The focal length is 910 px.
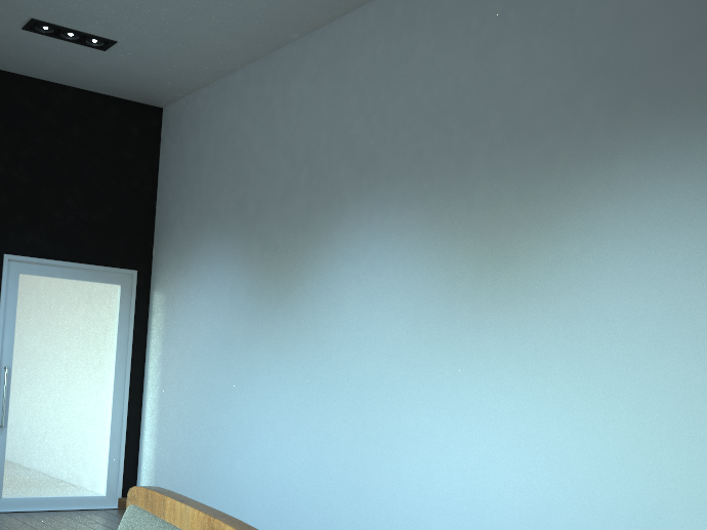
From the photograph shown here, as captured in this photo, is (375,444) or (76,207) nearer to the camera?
(375,444)

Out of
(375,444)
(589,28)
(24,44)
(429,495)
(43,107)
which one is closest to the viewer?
(589,28)

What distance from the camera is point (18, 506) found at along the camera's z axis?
745 cm

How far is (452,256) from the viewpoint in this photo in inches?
200

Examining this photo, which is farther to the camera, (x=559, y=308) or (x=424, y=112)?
(x=424, y=112)

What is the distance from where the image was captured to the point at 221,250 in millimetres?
7278

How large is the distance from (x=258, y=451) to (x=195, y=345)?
136 centimetres

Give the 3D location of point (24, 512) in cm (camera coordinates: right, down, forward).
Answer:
(-279, 209, 745)

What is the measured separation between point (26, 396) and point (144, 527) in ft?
23.7

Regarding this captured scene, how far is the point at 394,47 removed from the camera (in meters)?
5.74

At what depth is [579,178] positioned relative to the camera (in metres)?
4.42

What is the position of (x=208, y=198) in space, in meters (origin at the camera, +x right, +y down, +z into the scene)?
(-1.21, -0.55, 7.58)

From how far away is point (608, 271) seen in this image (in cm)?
421

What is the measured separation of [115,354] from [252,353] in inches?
77.8

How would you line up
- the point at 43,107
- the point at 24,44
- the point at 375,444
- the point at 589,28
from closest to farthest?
the point at 589,28 → the point at 375,444 → the point at 24,44 → the point at 43,107

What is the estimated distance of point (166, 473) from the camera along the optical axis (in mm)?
7632

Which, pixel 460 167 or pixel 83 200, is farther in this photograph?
pixel 83 200

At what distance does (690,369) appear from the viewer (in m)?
3.81

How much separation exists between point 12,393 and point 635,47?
18.6 feet

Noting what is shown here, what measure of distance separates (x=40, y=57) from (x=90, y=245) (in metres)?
1.65

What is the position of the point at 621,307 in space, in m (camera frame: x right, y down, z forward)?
(1.20, 0.19, 4.13)

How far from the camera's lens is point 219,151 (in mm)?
7508

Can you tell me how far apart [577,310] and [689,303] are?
584mm
